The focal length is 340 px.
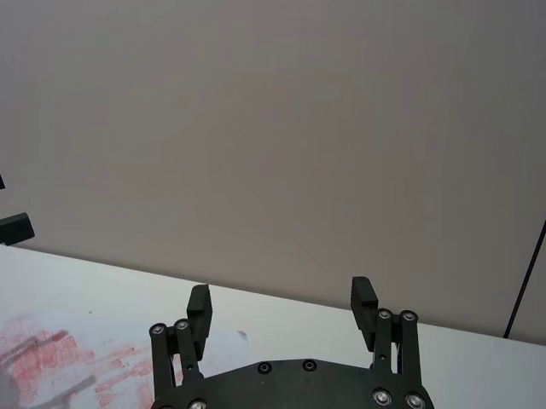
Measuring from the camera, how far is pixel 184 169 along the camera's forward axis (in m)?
0.42

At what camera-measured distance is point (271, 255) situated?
443 mm

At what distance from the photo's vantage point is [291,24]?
321 mm

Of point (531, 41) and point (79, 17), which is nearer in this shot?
point (531, 41)

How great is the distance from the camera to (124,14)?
35.8cm

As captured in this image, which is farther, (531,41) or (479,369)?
(479,369)

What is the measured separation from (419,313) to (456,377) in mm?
84

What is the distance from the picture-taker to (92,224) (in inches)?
19.87

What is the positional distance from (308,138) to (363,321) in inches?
9.82

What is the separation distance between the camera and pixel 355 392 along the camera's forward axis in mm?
91

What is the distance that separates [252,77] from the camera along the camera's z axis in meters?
0.35

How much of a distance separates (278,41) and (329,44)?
51 mm

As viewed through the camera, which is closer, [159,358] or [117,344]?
[159,358]

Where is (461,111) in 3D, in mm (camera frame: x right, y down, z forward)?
(179, -89, 314)

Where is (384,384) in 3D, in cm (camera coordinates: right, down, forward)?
(3.2, 5.0, 9.3)

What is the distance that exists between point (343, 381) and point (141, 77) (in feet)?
1.28

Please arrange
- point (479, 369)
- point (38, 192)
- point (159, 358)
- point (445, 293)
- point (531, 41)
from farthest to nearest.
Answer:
1. point (38, 192)
2. point (445, 293)
3. point (479, 369)
4. point (531, 41)
5. point (159, 358)

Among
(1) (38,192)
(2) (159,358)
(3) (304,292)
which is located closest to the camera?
(2) (159,358)

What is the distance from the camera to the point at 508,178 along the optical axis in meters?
0.33

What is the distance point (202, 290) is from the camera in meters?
0.16

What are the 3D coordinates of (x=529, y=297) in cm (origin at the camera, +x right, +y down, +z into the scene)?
(29.1, 10.5, 37.5)

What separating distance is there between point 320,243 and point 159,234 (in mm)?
229

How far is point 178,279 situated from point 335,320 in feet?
0.76
